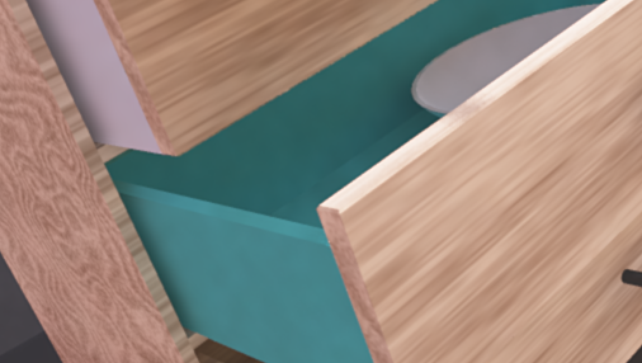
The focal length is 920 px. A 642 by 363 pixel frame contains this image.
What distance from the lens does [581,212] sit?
38.8cm

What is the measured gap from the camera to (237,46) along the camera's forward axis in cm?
37.9

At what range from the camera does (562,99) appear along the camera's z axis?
14.58 inches

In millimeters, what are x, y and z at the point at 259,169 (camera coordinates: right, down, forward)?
(-36, -7, 540)

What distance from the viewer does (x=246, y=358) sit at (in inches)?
23.27

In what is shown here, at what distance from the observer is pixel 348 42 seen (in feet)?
1.366

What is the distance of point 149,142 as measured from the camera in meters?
0.384

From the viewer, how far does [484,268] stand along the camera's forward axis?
1.150 ft

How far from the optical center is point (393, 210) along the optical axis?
31.6 centimetres

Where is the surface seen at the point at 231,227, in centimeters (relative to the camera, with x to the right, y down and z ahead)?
(-3.6, 1.9, 36.9)

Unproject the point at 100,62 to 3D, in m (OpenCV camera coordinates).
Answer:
(-0.089, -0.048, 0.378)

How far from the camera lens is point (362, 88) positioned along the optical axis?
1.915ft
